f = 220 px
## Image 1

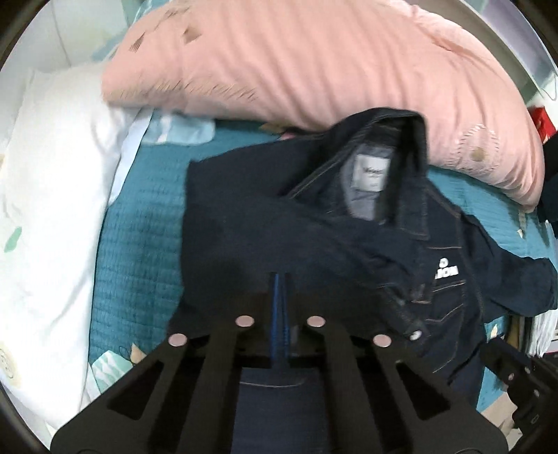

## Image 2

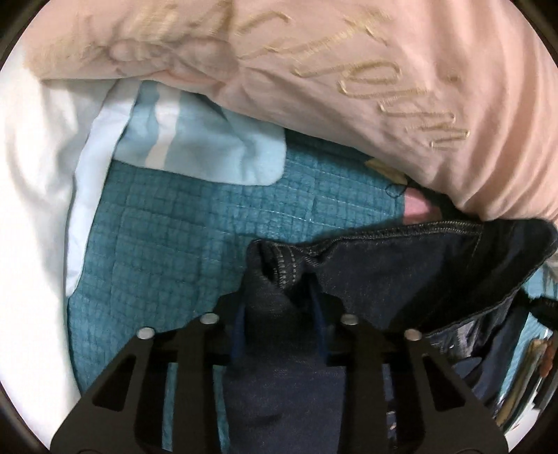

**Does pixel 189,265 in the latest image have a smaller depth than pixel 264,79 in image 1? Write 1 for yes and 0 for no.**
1

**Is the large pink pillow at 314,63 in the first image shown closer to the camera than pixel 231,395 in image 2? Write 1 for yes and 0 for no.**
0

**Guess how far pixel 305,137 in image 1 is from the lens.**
265 mm

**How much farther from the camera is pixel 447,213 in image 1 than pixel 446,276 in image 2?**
154 mm

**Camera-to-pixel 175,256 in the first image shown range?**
228 mm

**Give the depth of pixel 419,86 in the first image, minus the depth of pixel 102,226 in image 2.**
61 mm

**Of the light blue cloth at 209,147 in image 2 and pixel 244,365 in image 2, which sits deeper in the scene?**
The light blue cloth at 209,147 in image 2

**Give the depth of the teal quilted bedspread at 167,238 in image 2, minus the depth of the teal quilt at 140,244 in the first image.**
-96 mm

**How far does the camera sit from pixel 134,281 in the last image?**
121 mm

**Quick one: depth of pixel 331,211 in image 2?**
148 mm

